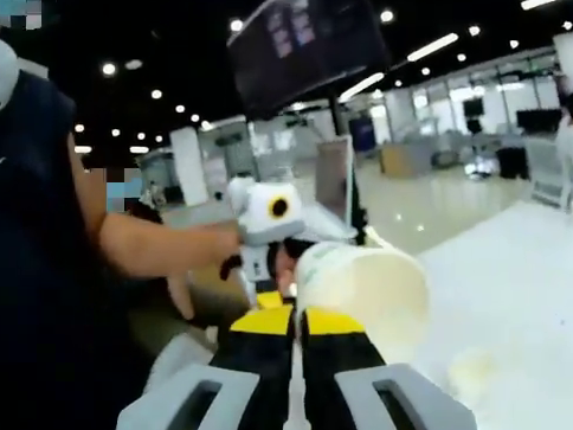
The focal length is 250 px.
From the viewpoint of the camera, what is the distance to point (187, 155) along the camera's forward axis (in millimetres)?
5822

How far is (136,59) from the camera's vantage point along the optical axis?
2.565m

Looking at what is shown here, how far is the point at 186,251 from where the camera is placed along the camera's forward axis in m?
0.369

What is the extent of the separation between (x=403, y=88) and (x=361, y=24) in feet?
19.596

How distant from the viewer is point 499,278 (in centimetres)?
44.8

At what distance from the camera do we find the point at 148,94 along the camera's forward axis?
3.693 metres

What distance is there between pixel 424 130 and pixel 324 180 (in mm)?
5588

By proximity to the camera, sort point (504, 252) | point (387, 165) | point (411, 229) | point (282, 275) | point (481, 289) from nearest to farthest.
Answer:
point (282, 275), point (481, 289), point (504, 252), point (411, 229), point (387, 165)

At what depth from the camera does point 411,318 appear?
10.5 cm

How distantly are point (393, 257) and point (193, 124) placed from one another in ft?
21.730

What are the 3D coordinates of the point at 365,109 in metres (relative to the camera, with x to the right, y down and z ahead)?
(1.988, -2.646, 5.727)

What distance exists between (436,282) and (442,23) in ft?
13.758

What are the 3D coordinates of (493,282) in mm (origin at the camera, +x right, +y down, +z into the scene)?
(505, 180, 449)

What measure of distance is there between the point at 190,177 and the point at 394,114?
17.427 feet

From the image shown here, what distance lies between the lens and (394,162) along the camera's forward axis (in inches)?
196.50

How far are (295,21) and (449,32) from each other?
13.890 ft

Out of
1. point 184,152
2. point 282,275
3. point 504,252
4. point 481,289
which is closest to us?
point 282,275

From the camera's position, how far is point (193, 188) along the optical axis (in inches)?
235.91

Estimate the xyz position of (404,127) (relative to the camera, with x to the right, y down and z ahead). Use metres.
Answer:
(2.842, -2.081, 5.317)

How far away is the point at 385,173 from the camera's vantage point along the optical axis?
17.553 feet

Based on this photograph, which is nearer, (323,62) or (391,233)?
(323,62)

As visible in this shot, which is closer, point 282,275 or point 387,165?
point 282,275

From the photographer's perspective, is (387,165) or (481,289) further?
(387,165)
